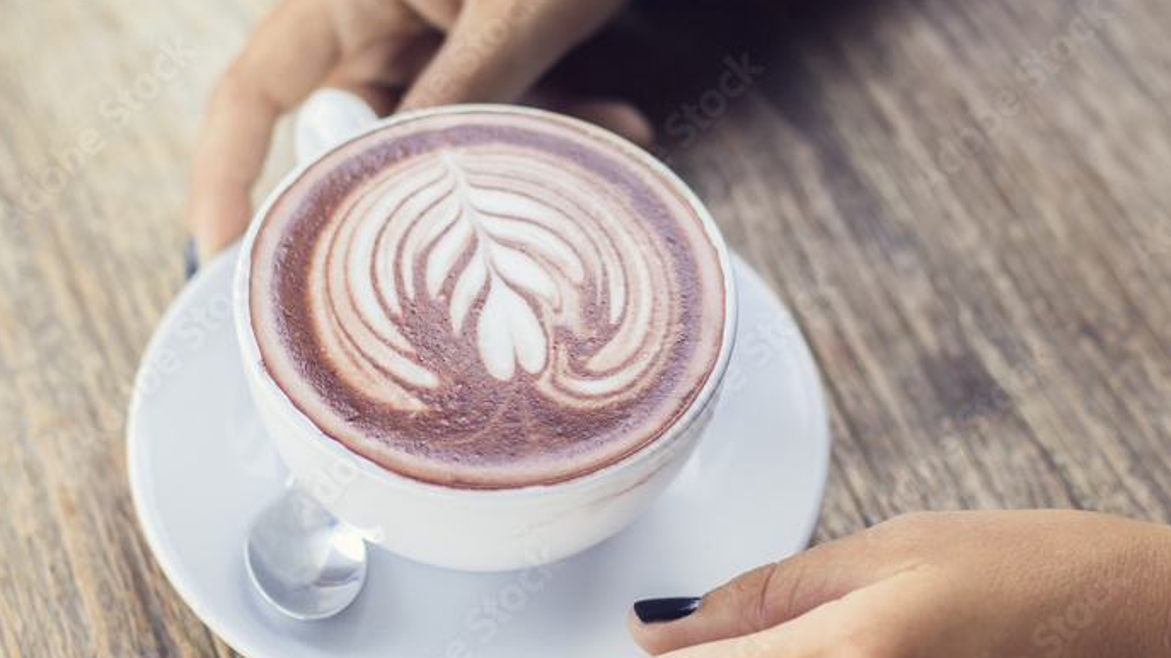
Can I get the width of the cup rim at (450, 490)?
(A) 0.010 metres
(B) 0.022 metres
(C) 0.048 metres
(D) 0.103 metres
(D)
How much is the width of the white coffee cup at (444, 505)?
(A) 0.095 metres
(B) 0.145 metres
(A)
How wide is the cappuccino in cup at (486, 331) where the fingers would close on it?
(A) 0.170 metres
(B) 0.097 metres
(B)
